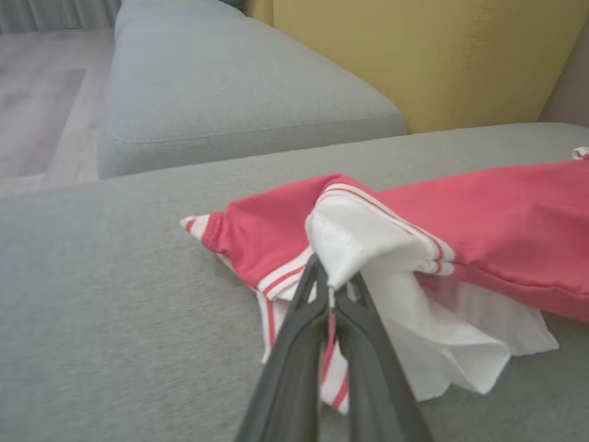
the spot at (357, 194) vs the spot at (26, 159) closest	the spot at (357, 194)
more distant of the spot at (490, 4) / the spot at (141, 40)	the spot at (141, 40)
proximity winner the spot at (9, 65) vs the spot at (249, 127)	the spot at (249, 127)
